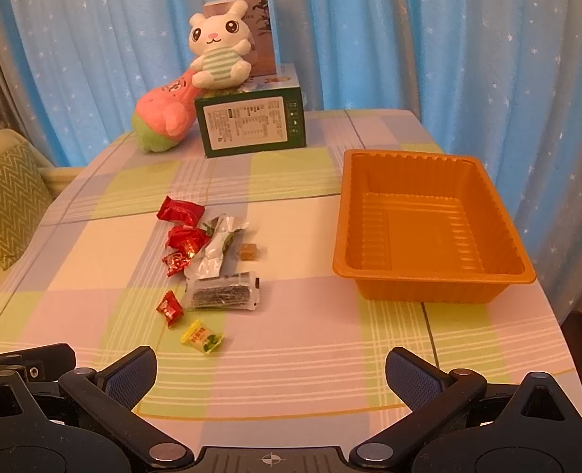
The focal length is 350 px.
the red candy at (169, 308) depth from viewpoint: 371 mm
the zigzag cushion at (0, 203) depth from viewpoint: 984 mm
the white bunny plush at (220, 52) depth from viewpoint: 602 mm
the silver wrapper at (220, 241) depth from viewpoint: 450 mm
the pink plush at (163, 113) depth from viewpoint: 688 mm
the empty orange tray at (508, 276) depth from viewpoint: 300 mm
